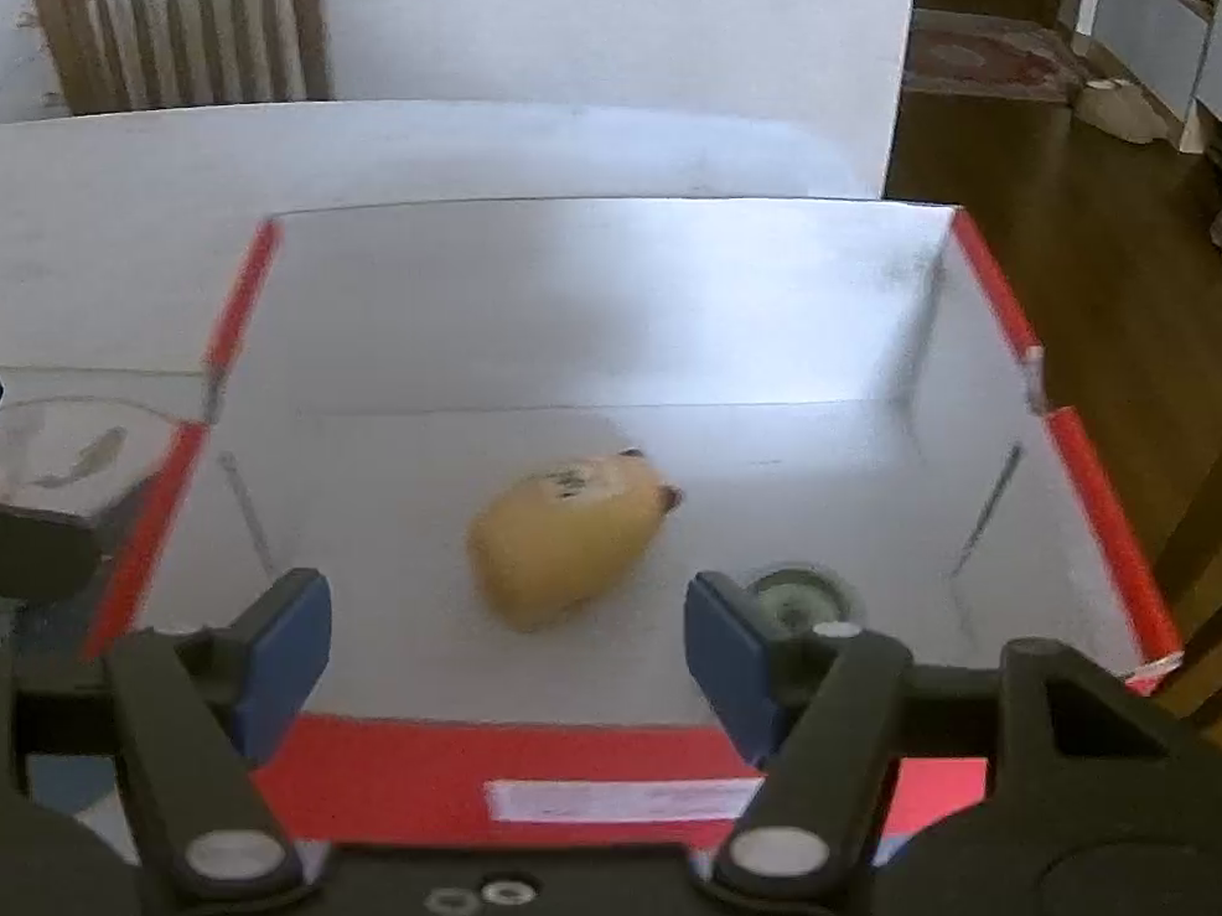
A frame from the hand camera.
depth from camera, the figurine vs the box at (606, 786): farther
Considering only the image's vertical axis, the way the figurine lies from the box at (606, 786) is up.
